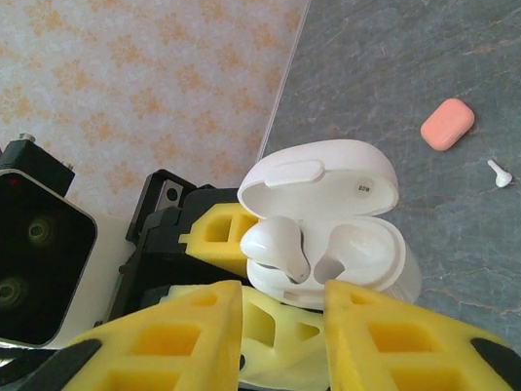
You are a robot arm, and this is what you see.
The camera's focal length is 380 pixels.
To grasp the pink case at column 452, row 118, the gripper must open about 58 mm.
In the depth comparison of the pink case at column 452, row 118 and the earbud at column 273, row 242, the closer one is the earbud.
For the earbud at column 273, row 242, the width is 16 mm.
